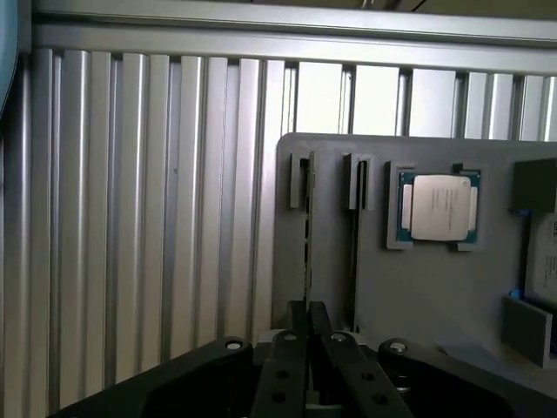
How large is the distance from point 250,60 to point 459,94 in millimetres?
150

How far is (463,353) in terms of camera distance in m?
0.226

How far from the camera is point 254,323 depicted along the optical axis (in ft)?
0.795

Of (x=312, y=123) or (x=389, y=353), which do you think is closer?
(x=389, y=353)

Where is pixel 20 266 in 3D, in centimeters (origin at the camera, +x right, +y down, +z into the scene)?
(-18.2, 3.8, 24.0)

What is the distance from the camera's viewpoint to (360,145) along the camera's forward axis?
23.1 cm

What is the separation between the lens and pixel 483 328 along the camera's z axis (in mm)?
238

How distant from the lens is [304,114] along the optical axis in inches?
9.33

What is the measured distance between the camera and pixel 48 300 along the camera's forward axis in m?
0.241

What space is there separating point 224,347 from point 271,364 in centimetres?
1.6

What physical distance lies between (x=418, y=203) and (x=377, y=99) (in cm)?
7.8

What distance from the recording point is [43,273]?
24.0cm

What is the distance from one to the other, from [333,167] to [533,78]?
156mm

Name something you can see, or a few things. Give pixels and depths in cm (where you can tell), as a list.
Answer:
- ram [306, 222]
- grey holder [418, 288]: 23.5 cm
- silver-capped chip [437, 206]: 21.9 cm

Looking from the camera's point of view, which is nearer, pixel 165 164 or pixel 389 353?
pixel 389 353

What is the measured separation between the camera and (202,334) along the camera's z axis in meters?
0.243

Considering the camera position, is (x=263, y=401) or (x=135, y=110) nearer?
(x=263, y=401)

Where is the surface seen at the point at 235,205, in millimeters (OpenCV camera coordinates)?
(-30, -6, 240)
